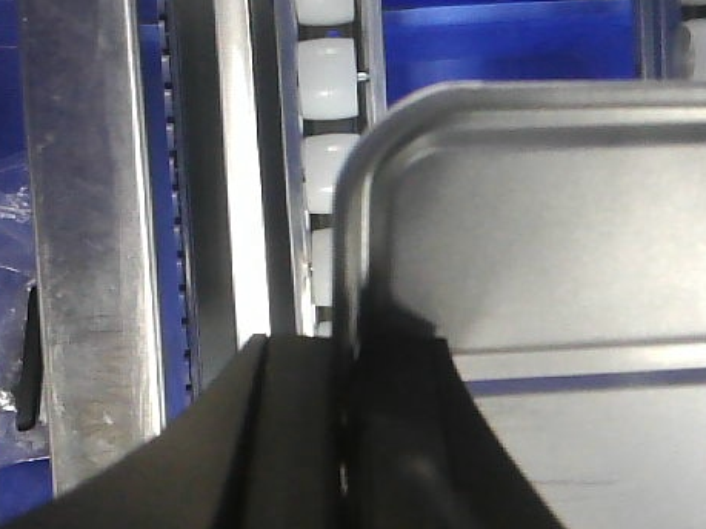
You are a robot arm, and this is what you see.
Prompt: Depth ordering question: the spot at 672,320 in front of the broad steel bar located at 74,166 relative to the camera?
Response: yes

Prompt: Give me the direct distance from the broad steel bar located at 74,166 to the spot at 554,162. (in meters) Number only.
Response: 0.172

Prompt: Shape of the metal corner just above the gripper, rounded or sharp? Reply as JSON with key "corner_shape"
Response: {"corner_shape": "rounded"}

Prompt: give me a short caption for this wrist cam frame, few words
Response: Gripper at a metal tray's rim

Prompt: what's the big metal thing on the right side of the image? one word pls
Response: tray

